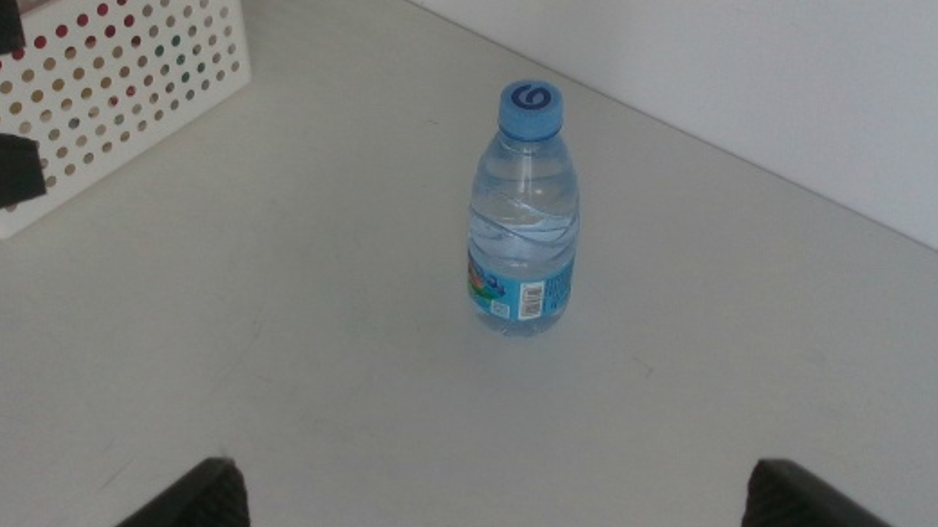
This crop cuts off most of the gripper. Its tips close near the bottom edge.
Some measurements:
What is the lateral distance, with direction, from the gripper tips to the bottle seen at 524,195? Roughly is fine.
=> 3 centimeters to the right
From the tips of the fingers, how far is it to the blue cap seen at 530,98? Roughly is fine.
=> 32 centimeters
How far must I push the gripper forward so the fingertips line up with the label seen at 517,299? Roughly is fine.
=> 35 centimeters
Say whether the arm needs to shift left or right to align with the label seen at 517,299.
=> Right
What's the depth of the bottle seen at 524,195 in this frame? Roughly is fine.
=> 43 centimeters
